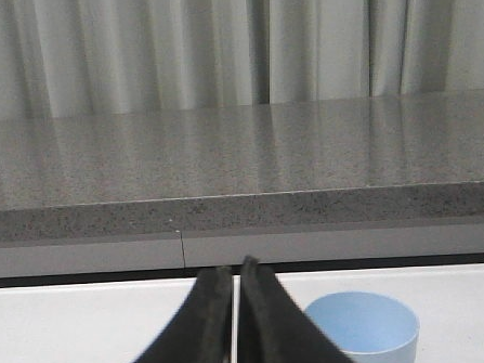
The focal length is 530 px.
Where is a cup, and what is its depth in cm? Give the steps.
Position in the image: (369, 325)
Opposite edges: (329, 294), (414, 358)
Size in pixels = √((414 - 329)² + (358 - 294)²) = 106 px
True size ≈ 7.4 cm
Depth = focal length × true size / size in pixels = 530 × 7.4 / 106 = 37.0 cm
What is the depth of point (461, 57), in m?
1.175
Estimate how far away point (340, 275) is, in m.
0.581
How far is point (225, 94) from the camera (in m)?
1.205
